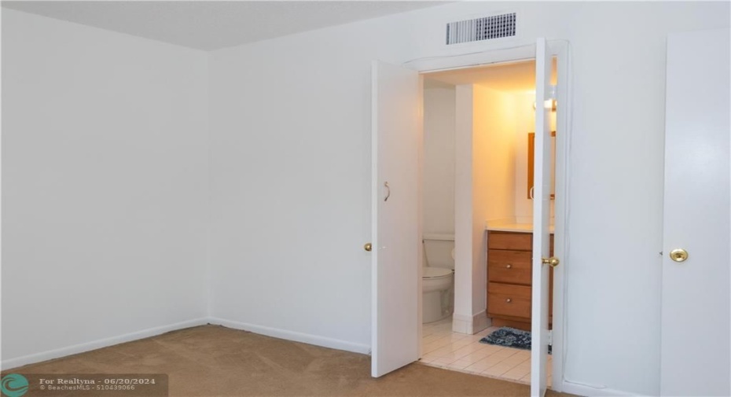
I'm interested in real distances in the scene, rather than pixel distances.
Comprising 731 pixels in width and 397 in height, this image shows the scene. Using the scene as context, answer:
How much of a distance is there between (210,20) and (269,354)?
2263 mm

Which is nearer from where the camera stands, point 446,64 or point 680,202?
point 680,202

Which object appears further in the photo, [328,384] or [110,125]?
[110,125]

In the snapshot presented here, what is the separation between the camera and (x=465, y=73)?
4395 mm

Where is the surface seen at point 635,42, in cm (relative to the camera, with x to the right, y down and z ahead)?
(138, -80, 316)

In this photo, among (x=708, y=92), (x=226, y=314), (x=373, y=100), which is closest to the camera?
(x=708, y=92)

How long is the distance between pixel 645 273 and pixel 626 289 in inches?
5.1

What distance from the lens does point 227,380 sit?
360 cm

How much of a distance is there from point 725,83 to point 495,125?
257cm

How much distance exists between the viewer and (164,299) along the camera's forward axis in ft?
15.7

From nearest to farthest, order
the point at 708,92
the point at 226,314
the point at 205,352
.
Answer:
the point at 708,92 < the point at 205,352 < the point at 226,314

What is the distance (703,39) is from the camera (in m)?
2.81

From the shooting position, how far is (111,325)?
439 cm

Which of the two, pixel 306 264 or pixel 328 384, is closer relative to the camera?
pixel 328 384

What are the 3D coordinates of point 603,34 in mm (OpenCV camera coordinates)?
(1254, -866, 3250)

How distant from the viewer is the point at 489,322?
5.12m

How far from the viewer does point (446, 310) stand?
5.48 metres

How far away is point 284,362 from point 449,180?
256cm

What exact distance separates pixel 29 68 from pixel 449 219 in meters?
3.61

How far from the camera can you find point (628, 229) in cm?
320

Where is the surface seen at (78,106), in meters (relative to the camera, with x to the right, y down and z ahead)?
(-1.95, -0.63, 4.20)

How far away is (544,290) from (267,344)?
2.16m

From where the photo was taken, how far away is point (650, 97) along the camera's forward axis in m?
3.12
